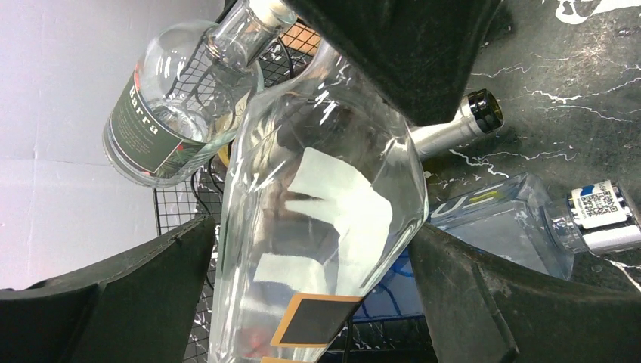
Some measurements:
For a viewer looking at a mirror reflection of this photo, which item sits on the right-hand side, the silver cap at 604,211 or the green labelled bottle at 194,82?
the green labelled bottle

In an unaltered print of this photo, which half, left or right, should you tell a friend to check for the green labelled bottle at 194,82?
left

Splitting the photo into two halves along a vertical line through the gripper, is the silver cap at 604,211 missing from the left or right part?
left

